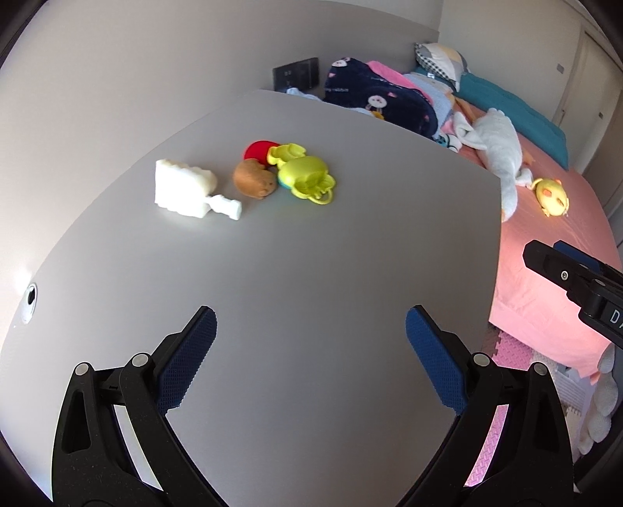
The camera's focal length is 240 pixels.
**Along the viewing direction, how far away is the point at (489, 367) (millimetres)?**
58

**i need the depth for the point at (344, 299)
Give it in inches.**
7.2

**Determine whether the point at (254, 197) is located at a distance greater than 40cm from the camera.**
no

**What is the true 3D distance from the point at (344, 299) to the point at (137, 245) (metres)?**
0.214

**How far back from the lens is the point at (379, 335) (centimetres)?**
16.7

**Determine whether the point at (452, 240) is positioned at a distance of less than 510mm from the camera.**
yes

